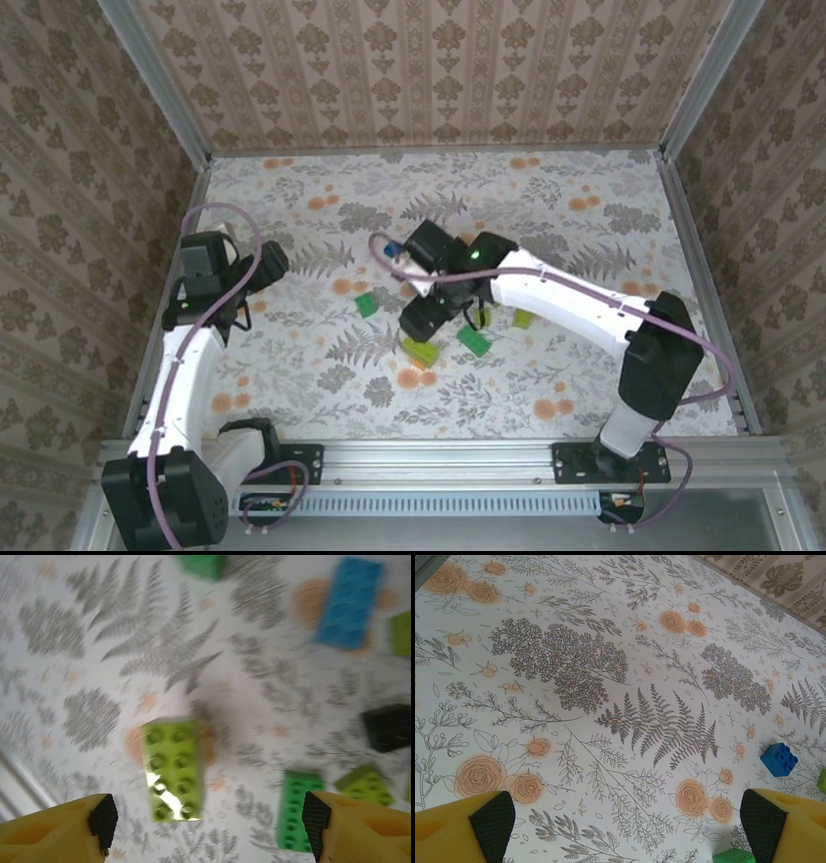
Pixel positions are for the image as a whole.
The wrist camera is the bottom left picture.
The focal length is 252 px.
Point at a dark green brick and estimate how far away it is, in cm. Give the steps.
Location: (295, 810)
Edges: (293, 850), (305, 773)
Size in the image = √((305 − 293)² + (850 − 773)²) = 78 px
Real size ≈ 6.5 cm
Distance from the camera = focal length × real size / size in the image = 252 × 6.5 / 78 = 21.0 cm
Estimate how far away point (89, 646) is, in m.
0.23
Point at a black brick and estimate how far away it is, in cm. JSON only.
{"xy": [387, 726], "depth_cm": 19.2}
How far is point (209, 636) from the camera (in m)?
0.22
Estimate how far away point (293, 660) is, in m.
0.21
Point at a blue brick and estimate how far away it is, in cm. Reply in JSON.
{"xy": [350, 601], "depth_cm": 18.7}
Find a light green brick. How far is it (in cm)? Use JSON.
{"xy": [172, 767], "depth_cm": 15.2}
